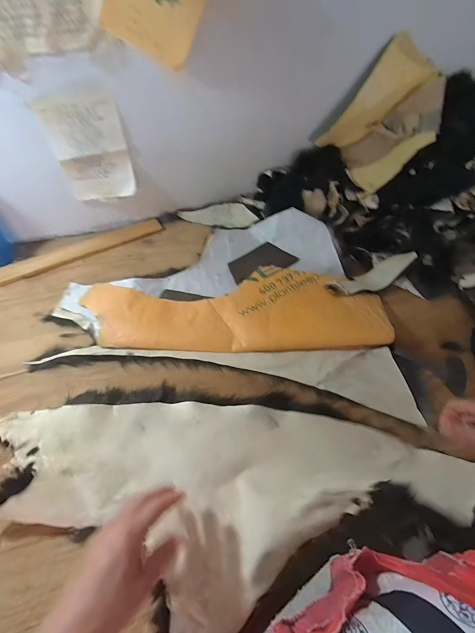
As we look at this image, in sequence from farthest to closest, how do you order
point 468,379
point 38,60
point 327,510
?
point 468,379
point 38,60
point 327,510

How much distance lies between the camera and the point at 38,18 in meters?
0.45

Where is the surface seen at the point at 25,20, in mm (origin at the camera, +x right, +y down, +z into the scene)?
(-312, -436, 441)

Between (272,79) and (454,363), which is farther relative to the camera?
(272,79)

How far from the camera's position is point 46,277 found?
662 mm

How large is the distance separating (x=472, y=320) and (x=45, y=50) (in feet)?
3.10

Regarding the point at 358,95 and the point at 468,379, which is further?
the point at 358,95

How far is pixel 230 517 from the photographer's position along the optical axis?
0.41 metres

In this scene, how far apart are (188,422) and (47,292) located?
1.393 ft

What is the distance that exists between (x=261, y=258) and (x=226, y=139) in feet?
1.02

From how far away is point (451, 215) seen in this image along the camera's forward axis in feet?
2.44

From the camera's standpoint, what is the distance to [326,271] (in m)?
0.72

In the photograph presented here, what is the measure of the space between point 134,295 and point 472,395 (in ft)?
2.18

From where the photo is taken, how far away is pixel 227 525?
0.41m

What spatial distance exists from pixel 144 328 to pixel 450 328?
2.136 ft

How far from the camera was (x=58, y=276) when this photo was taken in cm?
66.9

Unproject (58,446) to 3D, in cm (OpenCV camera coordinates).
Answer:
(-26.8, 19.5, 44.9)

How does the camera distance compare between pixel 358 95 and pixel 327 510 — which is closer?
pixel 327 510

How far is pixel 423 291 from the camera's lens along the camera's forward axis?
681 mm

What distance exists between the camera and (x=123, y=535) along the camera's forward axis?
0.947ft

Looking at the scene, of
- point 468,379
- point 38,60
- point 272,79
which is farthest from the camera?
point 272,79

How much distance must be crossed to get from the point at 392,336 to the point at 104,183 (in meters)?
0.68

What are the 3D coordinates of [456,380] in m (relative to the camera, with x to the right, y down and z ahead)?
(0.419, 0.123, 0.574)
